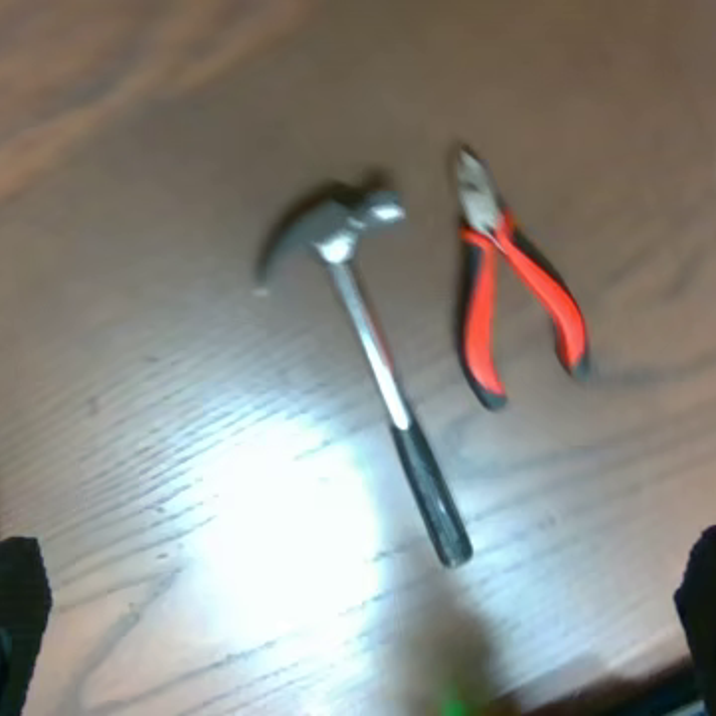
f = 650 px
(1) If the image is rotated 180 degrees, which side of the red-handled pliers @ (492, 235) does the small hammer @ (345, 211) end up on: right or left? Format: JSON
Solution: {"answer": "right"}
(2) Suppose the robot spins its wrist half a turn around the camera's viewing axis. Would the small hammer @ (345, 211) then appear left or right of the red-handled pliers @ (492, 235)? Format: JSON
Solution: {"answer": "right"}
